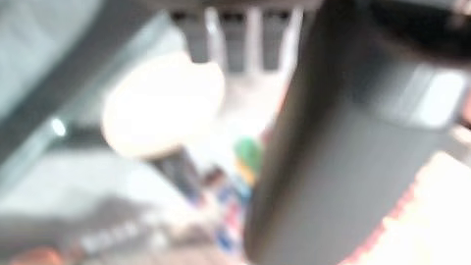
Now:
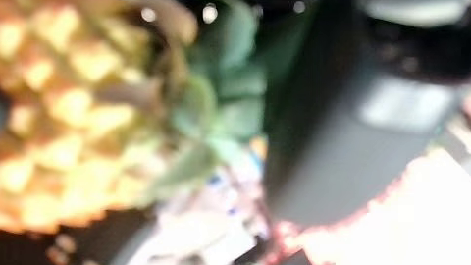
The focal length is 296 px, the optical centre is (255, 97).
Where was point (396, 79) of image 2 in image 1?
moved
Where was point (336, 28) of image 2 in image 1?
on the gripper
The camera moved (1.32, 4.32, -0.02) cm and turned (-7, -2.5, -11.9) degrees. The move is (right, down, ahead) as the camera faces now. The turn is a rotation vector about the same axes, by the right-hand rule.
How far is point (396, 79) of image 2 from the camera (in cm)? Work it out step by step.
Same point in image 1: it moved, so can't triangulate
Depth by eye ≈ 6.0 cm
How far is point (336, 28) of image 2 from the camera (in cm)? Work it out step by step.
Same point in image 1: it moves with the camera, so can't triangulate
Depth by eye ≈ 6.6 cm
